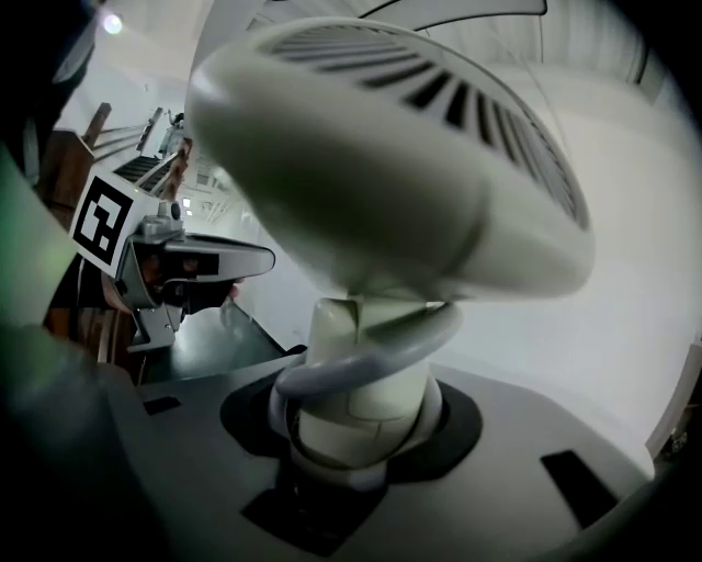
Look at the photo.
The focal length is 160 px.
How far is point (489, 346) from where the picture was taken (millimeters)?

510mm

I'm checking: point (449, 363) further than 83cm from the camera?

no

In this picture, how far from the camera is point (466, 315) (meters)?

0.586m

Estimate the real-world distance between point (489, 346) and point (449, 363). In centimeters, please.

18.2cm

